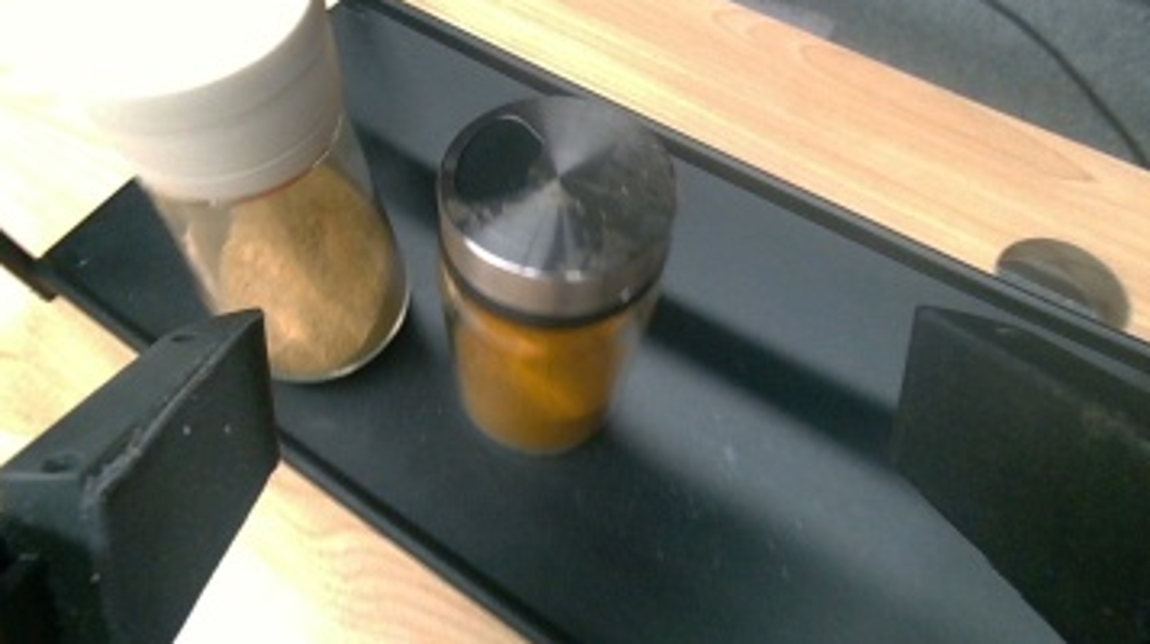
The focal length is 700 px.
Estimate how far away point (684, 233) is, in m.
0.29
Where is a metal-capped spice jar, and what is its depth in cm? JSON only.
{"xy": [555, 169], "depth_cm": 15.7}
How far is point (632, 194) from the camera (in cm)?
15.6
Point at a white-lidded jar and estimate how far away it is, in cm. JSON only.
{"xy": [214, 101], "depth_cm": 14.4}
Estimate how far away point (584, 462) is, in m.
0.24
